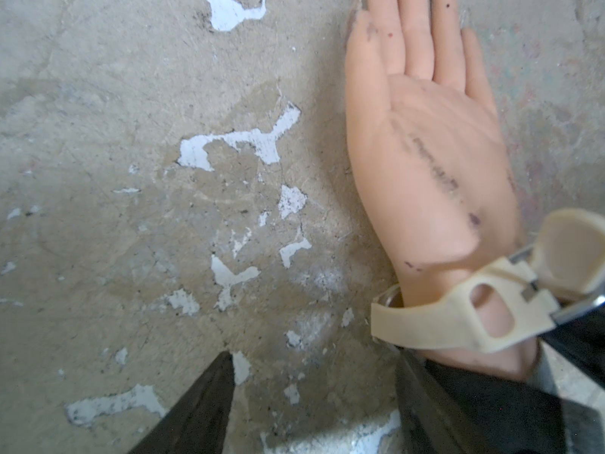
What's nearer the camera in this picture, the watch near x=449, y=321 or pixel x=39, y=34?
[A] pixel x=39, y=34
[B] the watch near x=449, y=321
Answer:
B
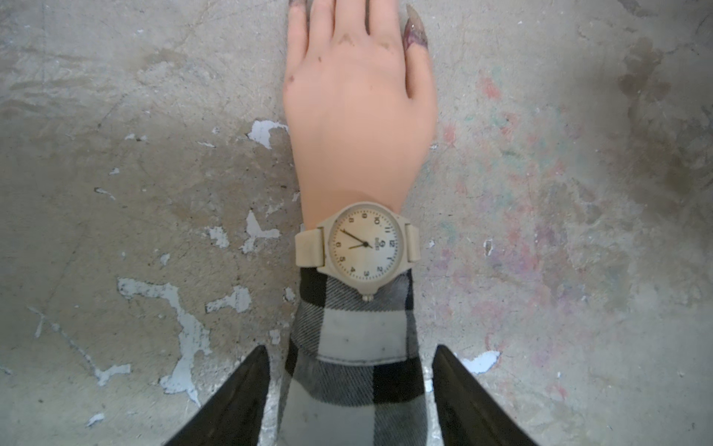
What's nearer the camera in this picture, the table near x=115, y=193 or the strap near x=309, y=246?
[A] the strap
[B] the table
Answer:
A
